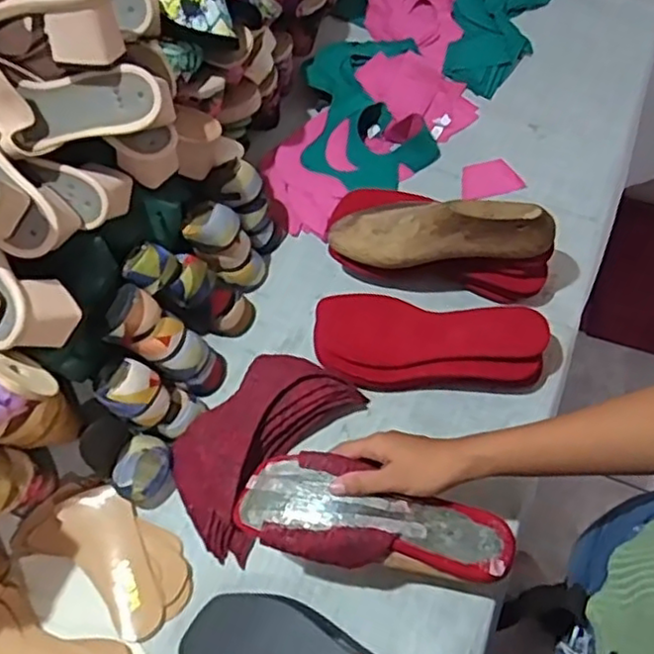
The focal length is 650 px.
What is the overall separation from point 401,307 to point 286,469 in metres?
0.21

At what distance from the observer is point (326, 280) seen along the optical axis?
30.80 inches

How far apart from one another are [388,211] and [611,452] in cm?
35.3

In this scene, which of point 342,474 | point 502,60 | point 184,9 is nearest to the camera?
point 342,474

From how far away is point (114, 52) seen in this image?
22.88 inches

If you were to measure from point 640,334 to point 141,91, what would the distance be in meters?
1.21

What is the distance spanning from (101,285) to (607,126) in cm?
65.5

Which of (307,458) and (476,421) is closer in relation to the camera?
(307,458)

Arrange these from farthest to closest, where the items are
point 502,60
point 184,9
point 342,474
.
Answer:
point 502,60 → point 184,9 → point 342,474

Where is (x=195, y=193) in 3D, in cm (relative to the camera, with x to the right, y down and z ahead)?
(-14.2, -14.8, 73.0)

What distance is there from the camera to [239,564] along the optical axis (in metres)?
0.67

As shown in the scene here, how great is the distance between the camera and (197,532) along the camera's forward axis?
2.276 ft

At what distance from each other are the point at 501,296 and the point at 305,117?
15.49 inches

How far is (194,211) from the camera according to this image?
0.73 metres

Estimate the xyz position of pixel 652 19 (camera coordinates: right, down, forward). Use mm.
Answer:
(484, -458, 890)

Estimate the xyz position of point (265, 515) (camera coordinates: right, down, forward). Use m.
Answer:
(-0.050, 0.161, 0.587)

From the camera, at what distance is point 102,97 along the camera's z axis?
0.60 m

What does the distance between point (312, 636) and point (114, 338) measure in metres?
0.33

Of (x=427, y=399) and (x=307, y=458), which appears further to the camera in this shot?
(x=427, y=399)

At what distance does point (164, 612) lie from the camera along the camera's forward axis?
664mm

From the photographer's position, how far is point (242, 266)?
30.55 inches

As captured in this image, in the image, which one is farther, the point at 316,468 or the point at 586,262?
the point at 586,262

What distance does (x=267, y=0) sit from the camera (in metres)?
0.76
